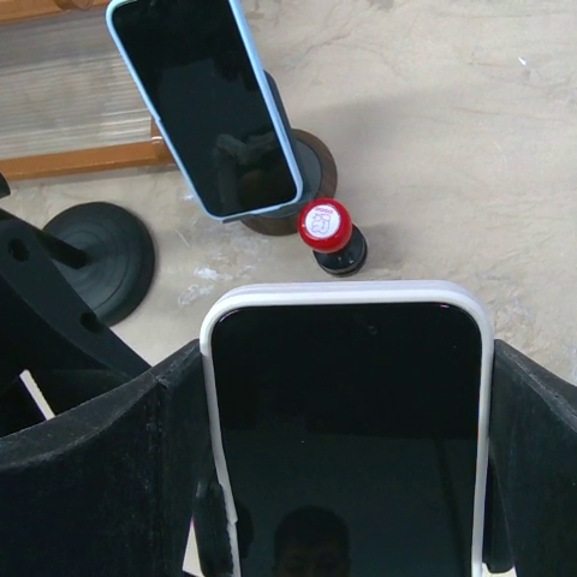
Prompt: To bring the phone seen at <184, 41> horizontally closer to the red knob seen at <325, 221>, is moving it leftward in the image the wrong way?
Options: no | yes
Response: yes

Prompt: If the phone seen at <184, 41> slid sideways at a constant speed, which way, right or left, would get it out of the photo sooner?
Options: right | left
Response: left

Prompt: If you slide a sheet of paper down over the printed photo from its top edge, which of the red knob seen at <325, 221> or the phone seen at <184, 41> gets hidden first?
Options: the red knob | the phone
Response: the phone

